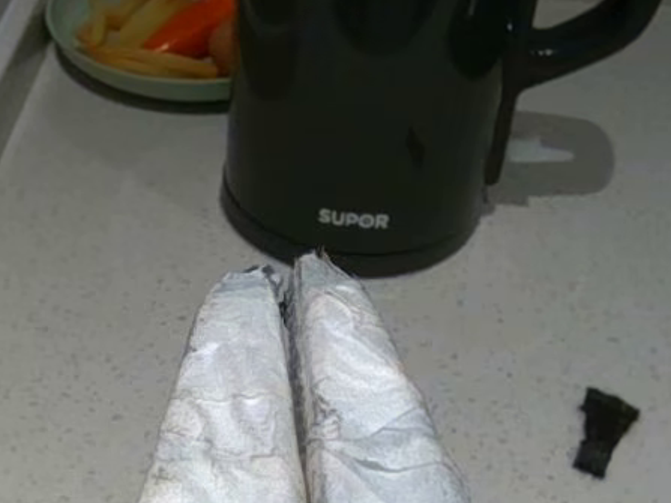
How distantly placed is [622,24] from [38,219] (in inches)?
11.90

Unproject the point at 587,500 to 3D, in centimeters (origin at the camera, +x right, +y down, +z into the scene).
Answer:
(10.3, 10.4, 41.5)

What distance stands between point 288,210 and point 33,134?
186 mm

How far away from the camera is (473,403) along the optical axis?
449 millimetres

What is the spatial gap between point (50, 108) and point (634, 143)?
0.354 m

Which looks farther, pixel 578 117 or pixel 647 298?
pixel 578 117

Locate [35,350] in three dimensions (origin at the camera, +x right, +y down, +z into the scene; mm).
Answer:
(-140, 46, 440)

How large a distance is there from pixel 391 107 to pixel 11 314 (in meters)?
0.203

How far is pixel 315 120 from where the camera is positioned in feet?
1.505

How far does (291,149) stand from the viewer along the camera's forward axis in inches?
18.59

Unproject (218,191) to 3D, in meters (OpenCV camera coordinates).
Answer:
(-0.067, -0.033, 0.550)

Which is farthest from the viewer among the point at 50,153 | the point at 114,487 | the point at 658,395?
the point at 50,153

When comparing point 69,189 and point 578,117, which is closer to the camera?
point 69,189

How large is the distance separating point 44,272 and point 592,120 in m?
0.352

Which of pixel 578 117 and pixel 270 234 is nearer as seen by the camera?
pixel 270 234

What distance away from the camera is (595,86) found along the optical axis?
2.195 ft

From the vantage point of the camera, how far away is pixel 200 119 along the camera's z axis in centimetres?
60.3

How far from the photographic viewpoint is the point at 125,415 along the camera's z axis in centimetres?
41.7

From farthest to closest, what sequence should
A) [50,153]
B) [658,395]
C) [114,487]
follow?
[50,153] → [658,395] → [114,487]

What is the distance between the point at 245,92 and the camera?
47.9 cm

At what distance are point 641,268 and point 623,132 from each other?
0.125 metres

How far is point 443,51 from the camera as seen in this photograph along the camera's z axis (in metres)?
0.440

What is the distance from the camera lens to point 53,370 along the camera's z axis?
1.420ft
